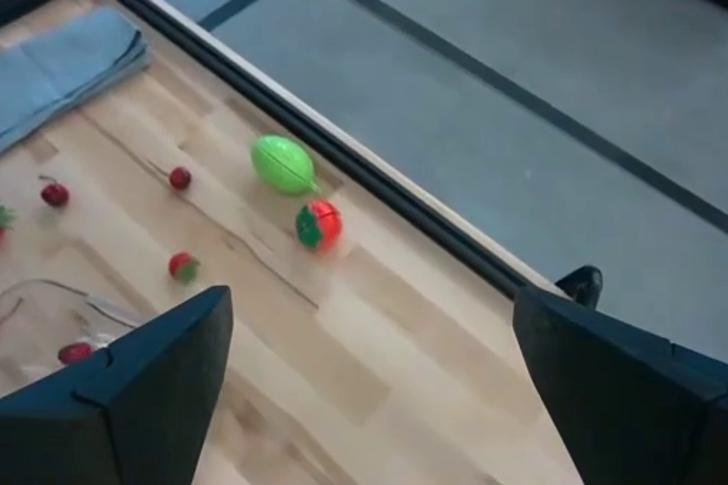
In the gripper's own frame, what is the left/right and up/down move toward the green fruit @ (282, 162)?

7.0cm left / 4.8cm down

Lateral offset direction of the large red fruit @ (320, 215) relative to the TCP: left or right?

left

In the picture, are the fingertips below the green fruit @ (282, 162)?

yes

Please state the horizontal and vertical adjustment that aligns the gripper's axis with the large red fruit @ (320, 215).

3.1cm left / 8.8cm down

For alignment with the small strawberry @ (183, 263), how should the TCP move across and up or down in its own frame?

15.5cm left / 12.5cm down

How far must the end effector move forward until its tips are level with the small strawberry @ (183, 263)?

roughly 28.9cm

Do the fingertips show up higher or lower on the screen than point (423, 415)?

higher

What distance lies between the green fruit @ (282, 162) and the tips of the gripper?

roughly 36.5cm

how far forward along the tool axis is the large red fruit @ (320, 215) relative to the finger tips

roughly 31.2cm

